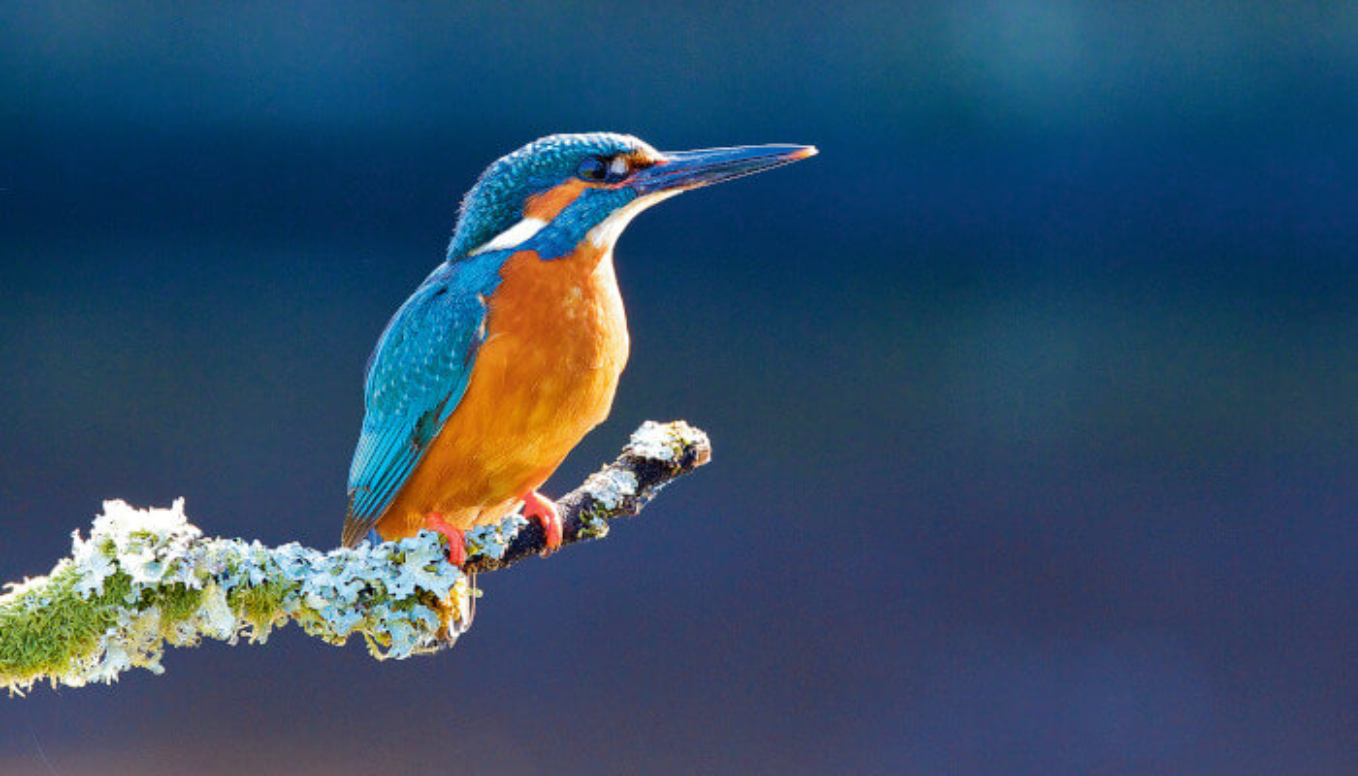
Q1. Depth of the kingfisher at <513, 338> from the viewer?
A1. 37.1 cm.

